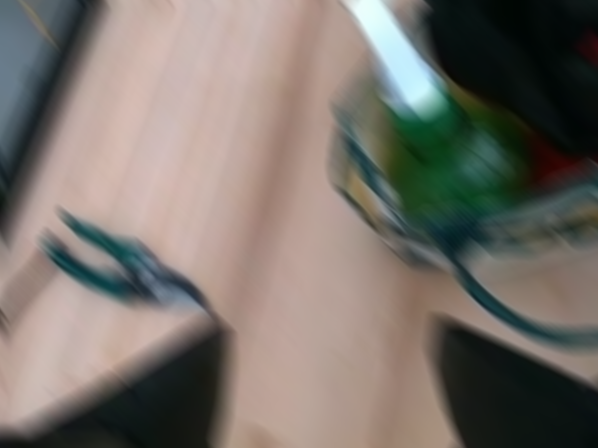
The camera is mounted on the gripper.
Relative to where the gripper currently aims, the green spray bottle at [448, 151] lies 71 mm to the right and 28 mm up.
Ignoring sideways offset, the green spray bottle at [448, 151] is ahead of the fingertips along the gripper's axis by 154 mm.
